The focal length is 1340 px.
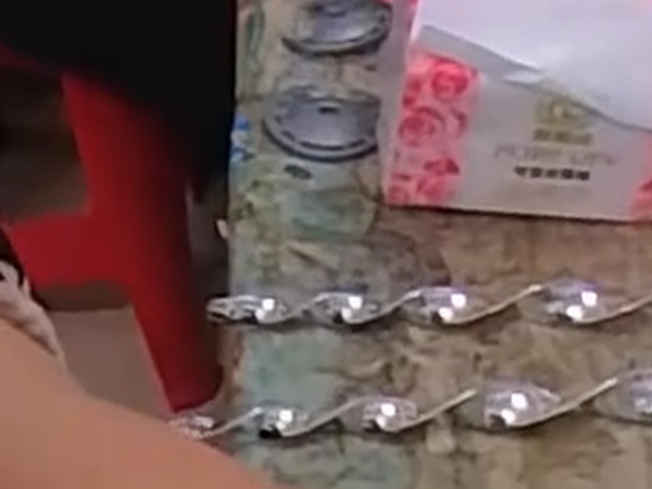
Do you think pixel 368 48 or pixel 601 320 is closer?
pixel 601 320

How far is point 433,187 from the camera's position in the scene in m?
0.559

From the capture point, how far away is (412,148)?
21.38 inches

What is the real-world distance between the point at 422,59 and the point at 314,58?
0.171 metres

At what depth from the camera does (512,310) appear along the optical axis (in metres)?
0.516

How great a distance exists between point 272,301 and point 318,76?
180 millimetres

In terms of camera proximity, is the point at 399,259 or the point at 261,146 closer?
the point at 399,259

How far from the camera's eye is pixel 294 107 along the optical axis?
2.066ft

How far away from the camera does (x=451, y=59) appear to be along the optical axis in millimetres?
506

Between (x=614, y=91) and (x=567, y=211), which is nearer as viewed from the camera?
(x=614, y=91)

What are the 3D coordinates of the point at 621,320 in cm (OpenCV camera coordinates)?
(11.5, 2.9, 51.7)

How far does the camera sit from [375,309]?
0.509 metres

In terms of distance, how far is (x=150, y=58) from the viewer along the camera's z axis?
115.1cm

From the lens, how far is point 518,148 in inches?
21.45

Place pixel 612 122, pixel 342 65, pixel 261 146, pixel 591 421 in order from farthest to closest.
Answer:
pixel 342 65
pixel 261 146
pixel 612 122
pixel 591 421

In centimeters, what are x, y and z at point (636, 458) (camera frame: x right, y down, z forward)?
(10.9, 7.5, 46.6)

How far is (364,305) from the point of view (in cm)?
51.1

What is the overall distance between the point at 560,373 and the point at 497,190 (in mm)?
97

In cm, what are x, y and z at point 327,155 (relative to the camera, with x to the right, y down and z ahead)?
(0.1, -4.0, 60.1)

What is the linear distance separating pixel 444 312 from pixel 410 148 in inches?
2.84

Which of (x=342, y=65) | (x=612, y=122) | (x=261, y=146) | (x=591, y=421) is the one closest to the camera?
(x=591, y=421)

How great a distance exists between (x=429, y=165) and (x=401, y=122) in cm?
2.7

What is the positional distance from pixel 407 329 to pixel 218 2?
0.617m
